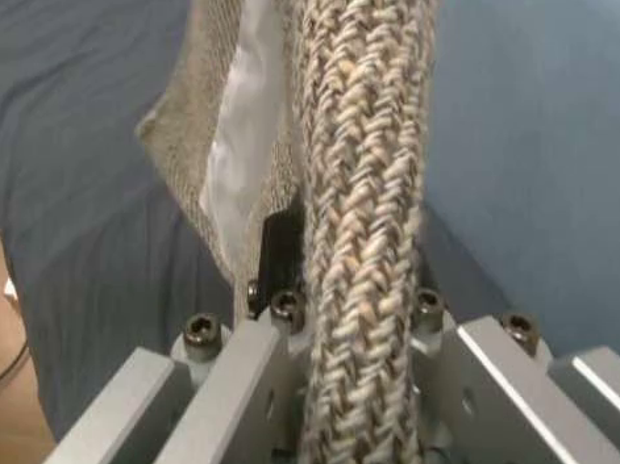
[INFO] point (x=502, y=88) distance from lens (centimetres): 57.4
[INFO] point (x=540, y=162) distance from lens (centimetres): 57.0
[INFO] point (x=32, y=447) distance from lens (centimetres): 95.8
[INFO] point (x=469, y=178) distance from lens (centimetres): 66.6
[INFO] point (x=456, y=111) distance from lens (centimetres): 64.3
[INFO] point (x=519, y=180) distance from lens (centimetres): 60.2
